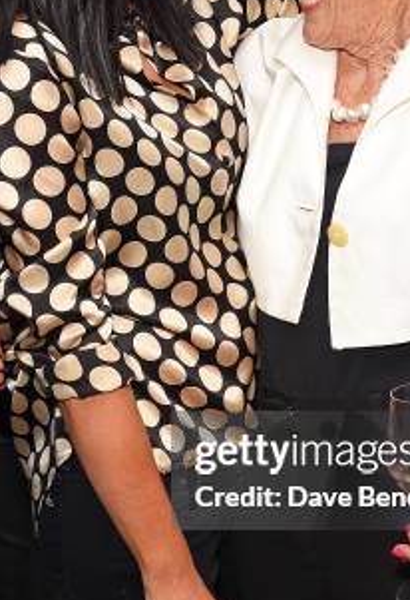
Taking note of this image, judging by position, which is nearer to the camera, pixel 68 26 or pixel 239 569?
pixel 68 26

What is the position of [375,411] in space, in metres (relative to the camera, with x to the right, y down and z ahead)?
(0.20, 0.13, 1.84)

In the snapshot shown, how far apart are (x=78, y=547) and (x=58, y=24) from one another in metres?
0.59

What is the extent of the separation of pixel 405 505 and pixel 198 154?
50 centimetres

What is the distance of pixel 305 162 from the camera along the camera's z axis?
1.83 metres

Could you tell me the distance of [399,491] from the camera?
6.17 feet

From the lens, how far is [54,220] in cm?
159

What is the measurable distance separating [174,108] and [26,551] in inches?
39.3

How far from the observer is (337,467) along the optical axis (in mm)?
1901

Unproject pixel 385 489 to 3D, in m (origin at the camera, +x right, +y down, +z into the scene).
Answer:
(0.22, 0.23, 1.89)

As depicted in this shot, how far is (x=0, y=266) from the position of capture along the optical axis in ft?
5.59

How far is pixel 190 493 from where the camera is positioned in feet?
5.97

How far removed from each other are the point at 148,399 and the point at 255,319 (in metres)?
0.20

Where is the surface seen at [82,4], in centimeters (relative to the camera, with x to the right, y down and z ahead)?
(-13, -31, 165)

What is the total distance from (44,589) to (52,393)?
291 millimetres

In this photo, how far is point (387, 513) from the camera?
1.89 m

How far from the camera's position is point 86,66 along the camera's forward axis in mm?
1636

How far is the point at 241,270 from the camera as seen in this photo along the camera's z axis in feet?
6.14

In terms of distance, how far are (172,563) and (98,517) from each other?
11 cm
